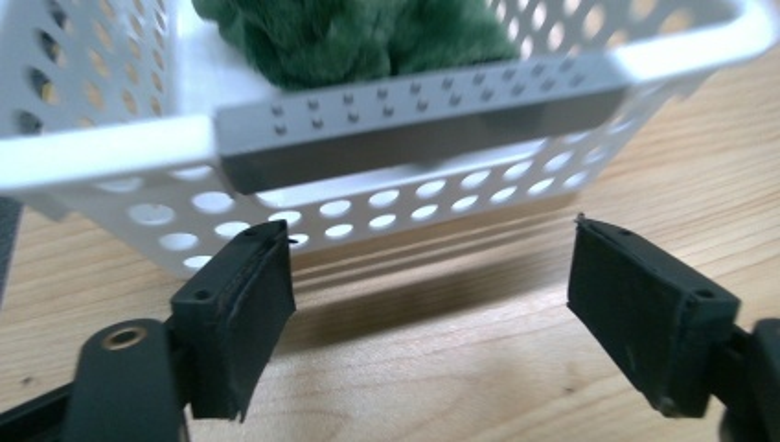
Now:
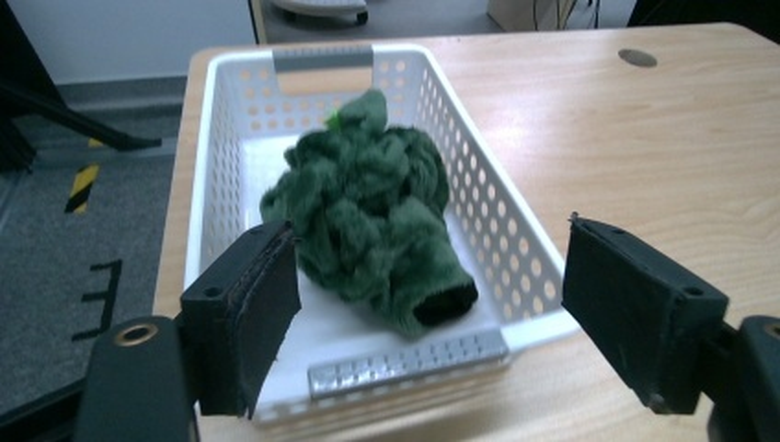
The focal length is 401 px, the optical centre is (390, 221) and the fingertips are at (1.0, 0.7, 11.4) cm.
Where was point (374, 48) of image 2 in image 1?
out of view
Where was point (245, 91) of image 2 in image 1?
out of view
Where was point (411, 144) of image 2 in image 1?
out of view
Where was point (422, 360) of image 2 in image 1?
[458, 96]
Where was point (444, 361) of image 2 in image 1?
[502, 101]
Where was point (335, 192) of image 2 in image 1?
out of view
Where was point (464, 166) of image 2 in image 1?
out of view
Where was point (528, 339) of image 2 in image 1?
[675, 66]
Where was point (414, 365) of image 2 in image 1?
[443, 108]
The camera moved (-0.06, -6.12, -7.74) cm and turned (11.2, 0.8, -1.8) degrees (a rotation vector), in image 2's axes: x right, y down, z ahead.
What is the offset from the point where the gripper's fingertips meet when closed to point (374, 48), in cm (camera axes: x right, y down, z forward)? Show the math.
Match in image 1: out of view, so can't triangulate
Estimated depth ~ 32.5 cm
Right of the camera = (x - centre x) * depth / focal length = (374 - 390) * 32.5 / 401 = -1.3 cm
Down from the camera = (y - centre y) * depth / focal length = (48 - 221) * 32.5 / 401 = -14.0 cm
Offset = (right, down, depth) - fingertips = (-1.3, -14.0, 32.5) - (1.0, 0.7, 11.4) = (-2.3, -14.7, 21.1) cm
Is that point where the fingertips would close? no
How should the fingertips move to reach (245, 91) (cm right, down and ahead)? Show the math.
Match in image 1: out of view, so can't triangulate
Estimated depth ~ 31.9 cm
Right of the camera = (x - centre x) * depth / focal length = (245 - 390) * 31.9 / 401 = -11.5 cm
Down from the camera = (y - centre y) * depth / focal length = (91 - 221) * 31.9 / 401 = -10.3 cm
Offset = (right, down, depth) - fingertips = (-11.5, -10.3, 31.9) - (1.0, 0.7, 11.4) = (-12.5, -11.0, 20.5) cm
Is that point where the fingertips would close? no
